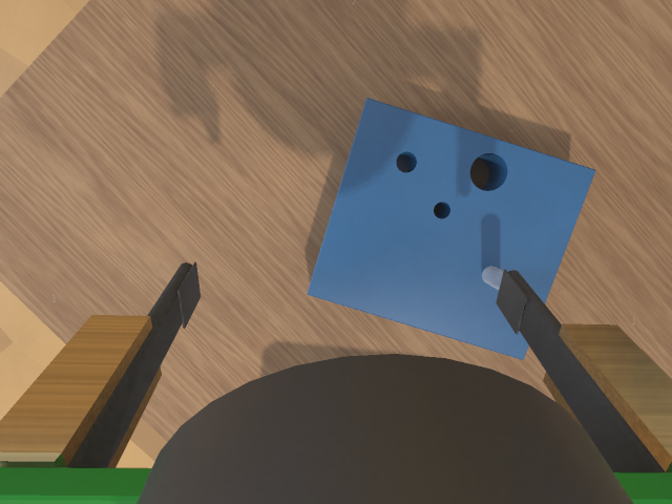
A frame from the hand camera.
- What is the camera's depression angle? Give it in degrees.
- 83°
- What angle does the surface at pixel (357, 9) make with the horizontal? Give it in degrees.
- 0°
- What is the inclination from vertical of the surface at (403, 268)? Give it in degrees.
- 90°
